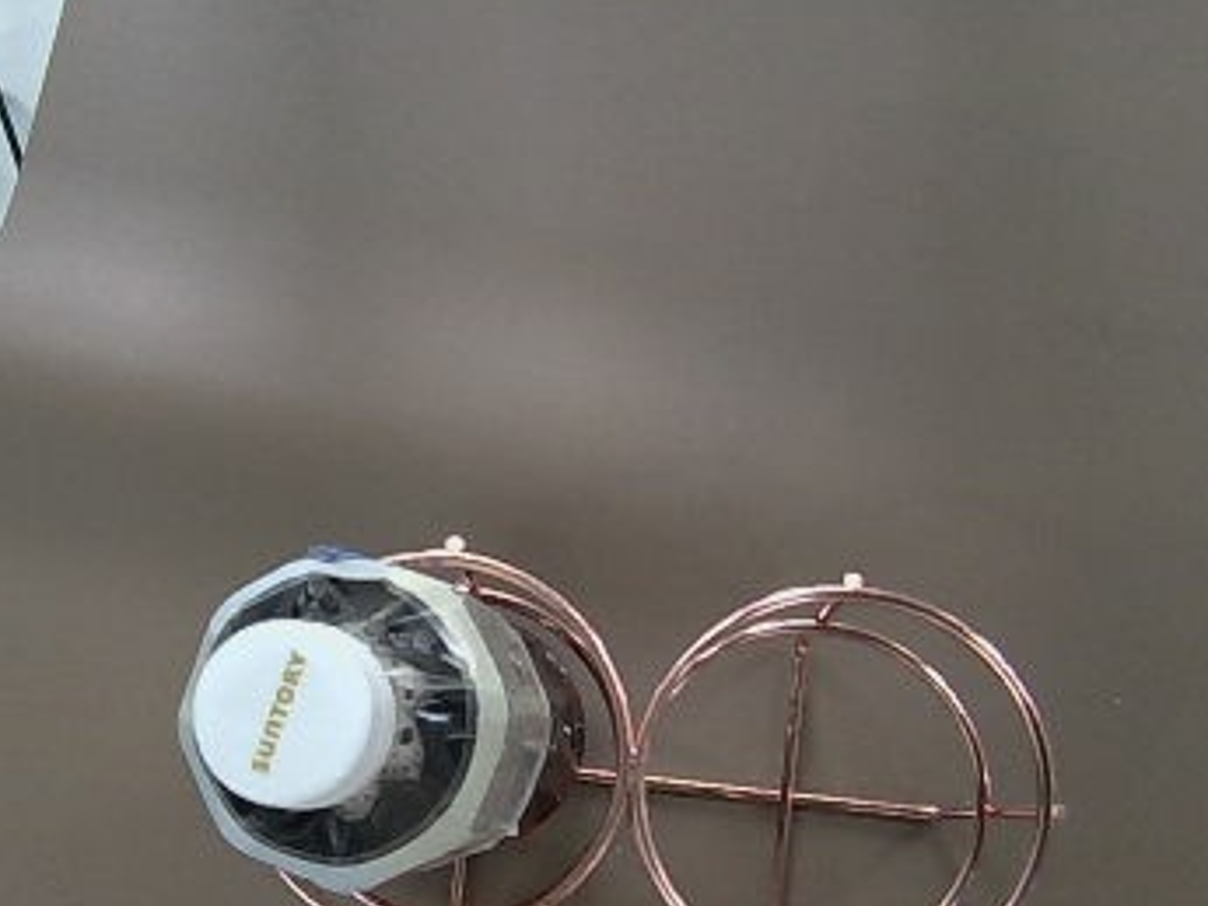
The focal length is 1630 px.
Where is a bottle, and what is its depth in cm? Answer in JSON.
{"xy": [379, 725], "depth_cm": 25.5}
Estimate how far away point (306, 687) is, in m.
0.25
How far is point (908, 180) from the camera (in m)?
0.46
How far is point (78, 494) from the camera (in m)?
0.48
